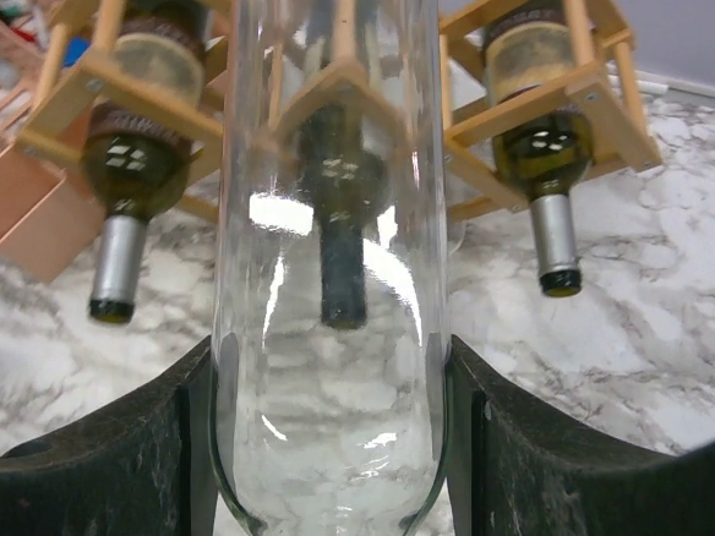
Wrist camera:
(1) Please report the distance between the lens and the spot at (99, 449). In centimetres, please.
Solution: 7.2
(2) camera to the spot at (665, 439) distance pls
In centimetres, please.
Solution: 47.5
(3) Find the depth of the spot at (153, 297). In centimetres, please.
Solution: 50.5
